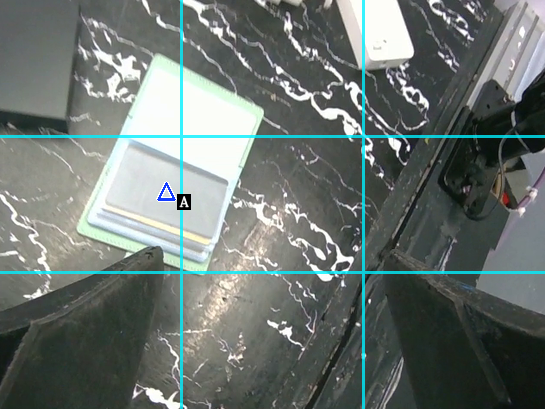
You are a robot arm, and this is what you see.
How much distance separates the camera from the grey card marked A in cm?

Its depth is about 29.4 cm.

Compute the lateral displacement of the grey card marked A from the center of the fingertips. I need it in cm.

Probably 8.5 cm left.

